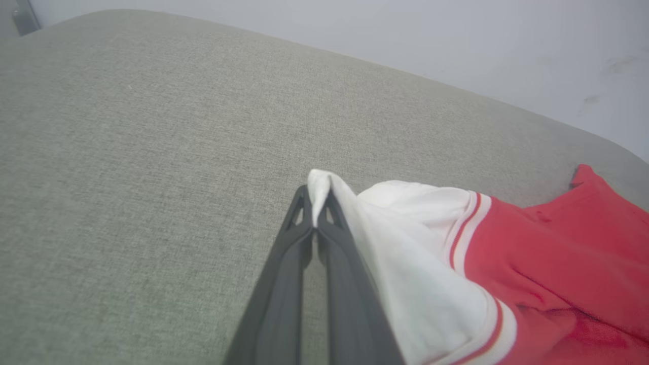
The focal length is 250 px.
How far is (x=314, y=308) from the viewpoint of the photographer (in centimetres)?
14.1

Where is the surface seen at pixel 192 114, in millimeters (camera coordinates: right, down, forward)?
(-111, -51, 209)

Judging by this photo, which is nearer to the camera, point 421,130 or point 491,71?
point 421,130

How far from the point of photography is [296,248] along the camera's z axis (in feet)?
0.238

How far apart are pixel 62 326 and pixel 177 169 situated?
0.101 metres

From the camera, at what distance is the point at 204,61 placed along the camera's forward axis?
0.273 metres

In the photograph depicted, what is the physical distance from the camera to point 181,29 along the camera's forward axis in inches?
12.92

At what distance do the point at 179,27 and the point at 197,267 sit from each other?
0.345 metres

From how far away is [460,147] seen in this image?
267 millimetres

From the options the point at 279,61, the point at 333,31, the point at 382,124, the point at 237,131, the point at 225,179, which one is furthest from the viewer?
the point at 333,31

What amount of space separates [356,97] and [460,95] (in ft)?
0.678

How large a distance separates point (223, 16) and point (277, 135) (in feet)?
1.662

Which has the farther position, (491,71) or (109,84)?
(491,71)

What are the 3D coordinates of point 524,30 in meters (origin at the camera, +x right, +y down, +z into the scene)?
(0.457, -0.329, 0.536)

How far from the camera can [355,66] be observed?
36.4cm

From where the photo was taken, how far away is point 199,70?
258 millimetres

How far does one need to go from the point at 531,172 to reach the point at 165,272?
14.03 inches

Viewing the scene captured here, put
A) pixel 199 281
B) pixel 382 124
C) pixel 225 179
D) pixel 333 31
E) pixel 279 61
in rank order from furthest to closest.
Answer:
pixel 333 31 > pixel 279 61 > pixel 382 124 > pixel 225 179 > pixel 199 281

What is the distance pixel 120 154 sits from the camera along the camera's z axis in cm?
17.0

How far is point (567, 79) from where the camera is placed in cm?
60.7

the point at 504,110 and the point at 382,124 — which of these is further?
the point at 504,110

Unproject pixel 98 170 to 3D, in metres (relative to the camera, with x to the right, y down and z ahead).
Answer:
(-0.149, -0.003, 0.159)

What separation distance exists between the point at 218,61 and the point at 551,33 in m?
0.720
